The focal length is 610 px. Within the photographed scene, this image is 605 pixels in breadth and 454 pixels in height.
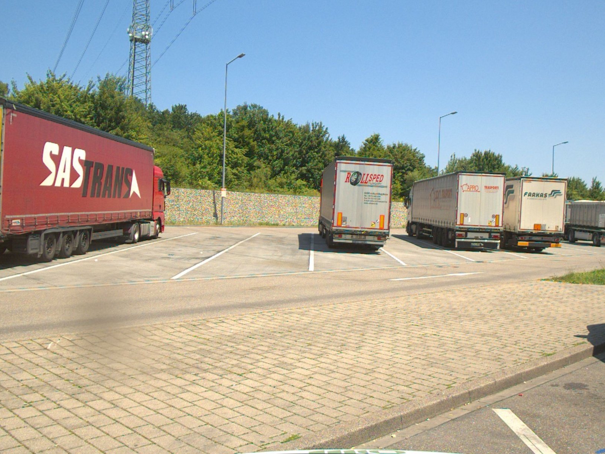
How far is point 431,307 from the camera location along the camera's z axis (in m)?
10.0

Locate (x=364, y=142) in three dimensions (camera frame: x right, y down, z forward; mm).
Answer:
(7187, -9301, 70514)

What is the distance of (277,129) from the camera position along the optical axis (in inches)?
2275

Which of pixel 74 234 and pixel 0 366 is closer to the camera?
pixel 0 366

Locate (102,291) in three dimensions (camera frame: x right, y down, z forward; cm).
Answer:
(-409, 126, 1268)

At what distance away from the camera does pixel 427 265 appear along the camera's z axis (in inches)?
875

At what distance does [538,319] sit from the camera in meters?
9.20

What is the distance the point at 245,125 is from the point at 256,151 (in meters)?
2.48

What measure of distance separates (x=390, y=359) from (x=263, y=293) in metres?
6.37

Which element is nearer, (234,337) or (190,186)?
(234,337)

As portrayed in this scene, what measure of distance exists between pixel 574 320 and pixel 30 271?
42.4 ft

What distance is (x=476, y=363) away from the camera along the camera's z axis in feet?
20.8

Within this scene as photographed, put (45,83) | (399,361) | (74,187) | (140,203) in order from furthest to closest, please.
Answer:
(45,83) > (140,203) > (74,187) > (399,361)

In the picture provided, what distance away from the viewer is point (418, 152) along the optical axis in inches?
2875

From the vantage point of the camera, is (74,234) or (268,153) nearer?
(74,234)

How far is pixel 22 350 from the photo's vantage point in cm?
629

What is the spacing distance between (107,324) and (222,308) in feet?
6.76

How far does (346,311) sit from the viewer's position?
9.49 metres

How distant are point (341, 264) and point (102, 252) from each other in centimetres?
841

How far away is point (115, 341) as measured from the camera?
22.3 feet

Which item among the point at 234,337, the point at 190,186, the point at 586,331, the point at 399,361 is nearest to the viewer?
the point at 399,361

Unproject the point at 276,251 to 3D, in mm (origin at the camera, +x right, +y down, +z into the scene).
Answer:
(-1082, 982, 25365)

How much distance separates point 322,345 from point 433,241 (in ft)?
109
